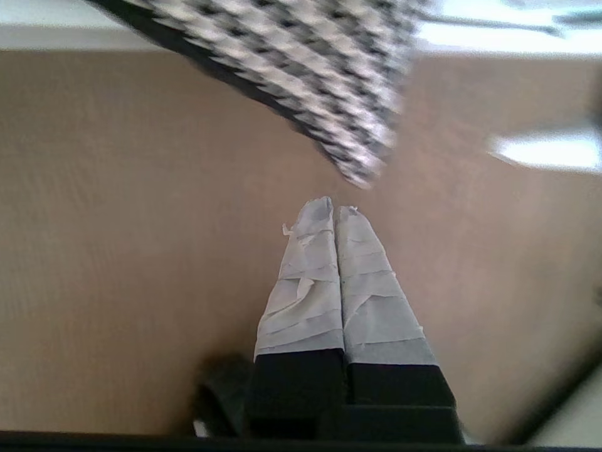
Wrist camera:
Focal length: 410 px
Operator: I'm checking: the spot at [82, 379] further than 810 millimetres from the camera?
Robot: No
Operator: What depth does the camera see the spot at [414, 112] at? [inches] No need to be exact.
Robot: About 24 inches
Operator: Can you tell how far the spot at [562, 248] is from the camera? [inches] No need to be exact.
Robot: About 47 inches
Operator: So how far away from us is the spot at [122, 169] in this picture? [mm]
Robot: About 371 millimetres
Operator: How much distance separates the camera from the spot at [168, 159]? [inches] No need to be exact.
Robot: About 16 inches
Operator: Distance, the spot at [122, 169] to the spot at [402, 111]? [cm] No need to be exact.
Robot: About 40 centimetres
